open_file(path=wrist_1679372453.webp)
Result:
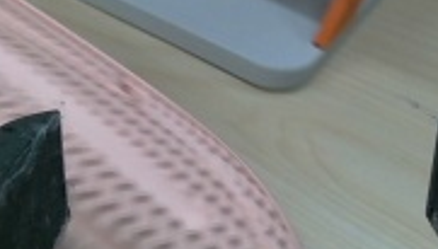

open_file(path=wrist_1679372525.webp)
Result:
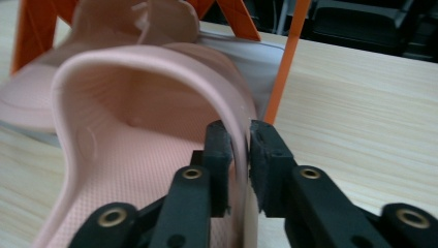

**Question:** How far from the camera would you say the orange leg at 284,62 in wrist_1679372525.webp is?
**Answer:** 147 millimetres

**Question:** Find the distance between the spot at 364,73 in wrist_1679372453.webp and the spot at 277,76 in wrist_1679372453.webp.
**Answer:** 52 millimetres

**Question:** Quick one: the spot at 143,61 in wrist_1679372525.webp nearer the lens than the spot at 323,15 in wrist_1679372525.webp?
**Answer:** Yep

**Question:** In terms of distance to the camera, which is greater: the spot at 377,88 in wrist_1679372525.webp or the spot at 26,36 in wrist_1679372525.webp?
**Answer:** The spot at 377,88 in wrist_1679372525.webp

